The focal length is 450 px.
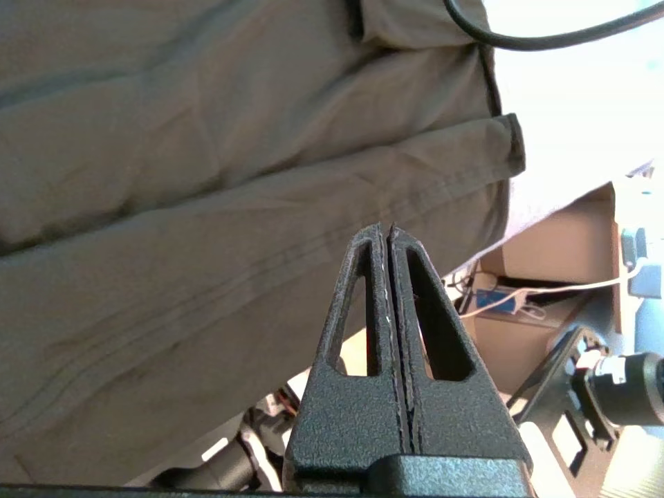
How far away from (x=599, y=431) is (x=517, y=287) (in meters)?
0.960

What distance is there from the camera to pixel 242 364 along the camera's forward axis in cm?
27.7

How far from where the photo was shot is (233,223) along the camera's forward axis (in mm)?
255

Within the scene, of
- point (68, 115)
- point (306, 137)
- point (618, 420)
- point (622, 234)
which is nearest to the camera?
point (68, 115)

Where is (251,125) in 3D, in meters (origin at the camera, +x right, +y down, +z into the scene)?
(-0.047, -0.072, 0.267)

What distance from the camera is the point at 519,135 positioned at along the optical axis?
0.475 metres

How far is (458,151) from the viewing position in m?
0.415

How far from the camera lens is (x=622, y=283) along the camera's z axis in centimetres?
116.9

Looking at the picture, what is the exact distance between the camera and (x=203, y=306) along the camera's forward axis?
245 millimetres

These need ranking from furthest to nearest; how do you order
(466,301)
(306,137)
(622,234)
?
(466,301) → (622,234) → (306,137)

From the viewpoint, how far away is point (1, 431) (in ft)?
0.533

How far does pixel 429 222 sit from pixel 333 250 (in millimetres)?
128

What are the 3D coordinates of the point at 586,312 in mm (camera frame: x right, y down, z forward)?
(774, 194, 1336)

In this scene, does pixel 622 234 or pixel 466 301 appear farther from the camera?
pixel 466 301

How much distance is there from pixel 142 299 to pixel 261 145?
0.370 ft

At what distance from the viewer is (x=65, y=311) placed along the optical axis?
192 millimetres

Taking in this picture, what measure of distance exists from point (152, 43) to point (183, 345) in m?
0.154

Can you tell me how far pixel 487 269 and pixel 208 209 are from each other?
4.577ft

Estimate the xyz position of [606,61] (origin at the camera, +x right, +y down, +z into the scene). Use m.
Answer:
(0.477, -0.326, 0.767)

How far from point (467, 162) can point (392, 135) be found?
0.109 meters

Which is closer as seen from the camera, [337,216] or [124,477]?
[124,477]

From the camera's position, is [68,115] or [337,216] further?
[337,216]

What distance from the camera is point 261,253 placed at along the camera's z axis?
271 millimetres
